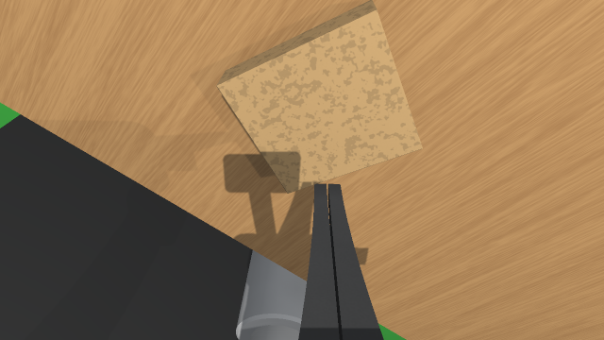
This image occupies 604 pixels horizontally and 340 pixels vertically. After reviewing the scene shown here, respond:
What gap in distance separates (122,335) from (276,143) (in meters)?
0.49

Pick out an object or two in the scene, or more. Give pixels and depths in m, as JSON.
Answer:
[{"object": "box", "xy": [324, 101], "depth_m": 0.191}]

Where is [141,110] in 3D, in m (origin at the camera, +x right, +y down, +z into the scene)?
(-0.106, -0.039, 0.229)

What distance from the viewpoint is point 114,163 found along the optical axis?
0.844ft

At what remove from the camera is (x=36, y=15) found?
195 millimetres

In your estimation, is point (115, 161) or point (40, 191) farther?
point (40, 191)

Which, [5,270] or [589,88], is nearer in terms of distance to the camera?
[589,88]

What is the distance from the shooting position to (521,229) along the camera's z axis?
0.905 ft

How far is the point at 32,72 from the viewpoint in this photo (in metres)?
0.22

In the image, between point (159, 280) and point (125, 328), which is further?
point (159, 280)

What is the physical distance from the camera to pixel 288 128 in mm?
203

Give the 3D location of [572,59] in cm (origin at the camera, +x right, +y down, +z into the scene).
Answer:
(15.1, -6.2, 19.3)

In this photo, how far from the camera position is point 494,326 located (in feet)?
1.19

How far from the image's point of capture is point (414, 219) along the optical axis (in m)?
0.28

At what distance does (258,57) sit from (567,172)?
0.731 feet

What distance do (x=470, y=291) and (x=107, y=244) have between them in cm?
56.0

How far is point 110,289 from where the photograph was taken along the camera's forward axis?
556 mm

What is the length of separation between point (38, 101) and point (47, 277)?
0.40 metres
